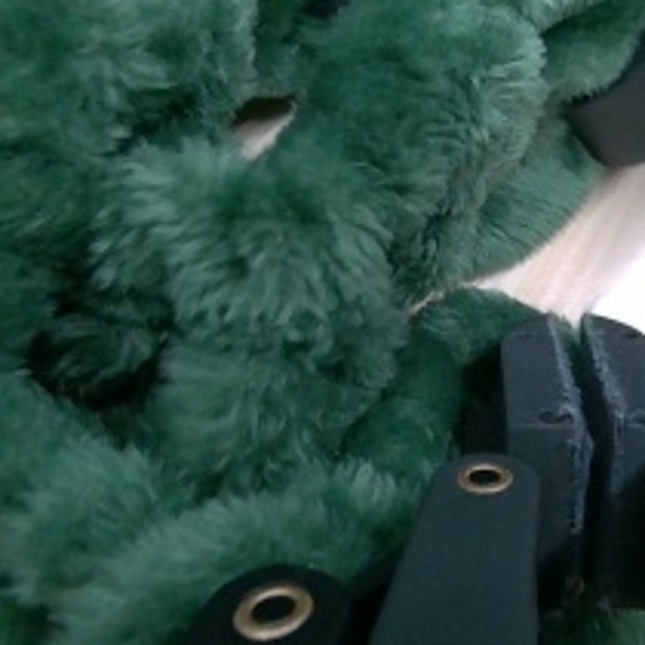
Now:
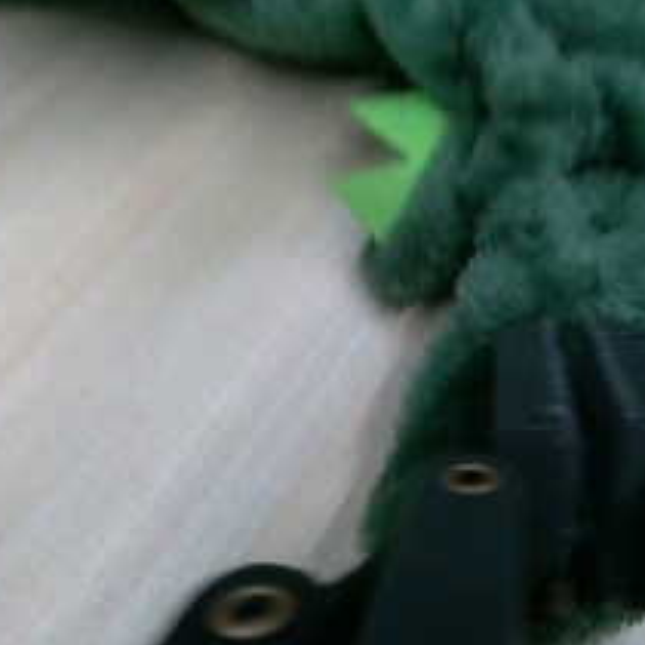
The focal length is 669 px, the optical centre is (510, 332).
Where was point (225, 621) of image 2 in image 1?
on the gripper
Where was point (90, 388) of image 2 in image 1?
out of view
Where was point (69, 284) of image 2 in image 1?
out of view
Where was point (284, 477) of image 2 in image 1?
out of view
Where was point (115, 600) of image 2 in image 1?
out of view
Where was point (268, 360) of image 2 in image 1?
out of view
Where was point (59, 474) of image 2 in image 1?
out of view
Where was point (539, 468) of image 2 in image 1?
on the gripper
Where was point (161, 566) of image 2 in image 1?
out of view
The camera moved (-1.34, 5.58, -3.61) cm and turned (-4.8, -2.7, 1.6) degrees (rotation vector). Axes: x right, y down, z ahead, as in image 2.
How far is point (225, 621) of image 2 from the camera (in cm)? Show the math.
In image 1: it moves with the camera, so can't triangulate
Depth by eye ≈ 5.7 cm
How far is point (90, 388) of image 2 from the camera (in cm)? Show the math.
In image 1: out of view, so can't triangulate
Depth by eye ≈ 11.3 cm
